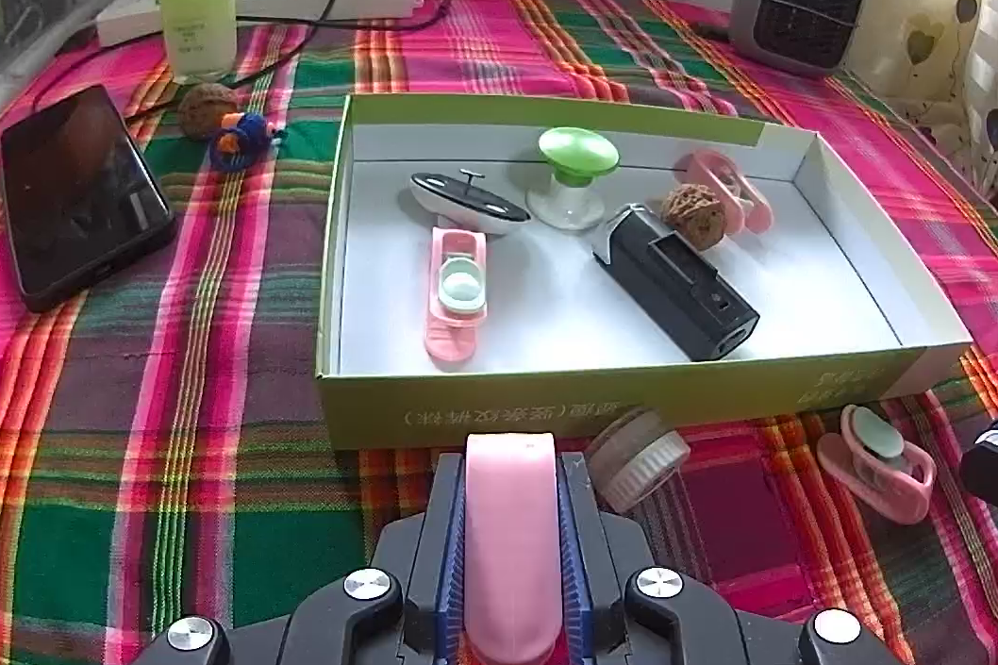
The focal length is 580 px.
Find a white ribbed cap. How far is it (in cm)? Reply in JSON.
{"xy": [640, 454], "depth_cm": 14.5}
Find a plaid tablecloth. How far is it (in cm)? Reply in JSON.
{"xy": [66, 512], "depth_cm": 13.0}
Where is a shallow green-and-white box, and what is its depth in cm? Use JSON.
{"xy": [604, 390], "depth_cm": 15.3}
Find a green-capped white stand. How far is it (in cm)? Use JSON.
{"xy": [572, 182], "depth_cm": 22.6}
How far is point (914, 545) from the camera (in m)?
0.159
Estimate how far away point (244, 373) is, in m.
0.172
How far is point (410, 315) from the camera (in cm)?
19.5
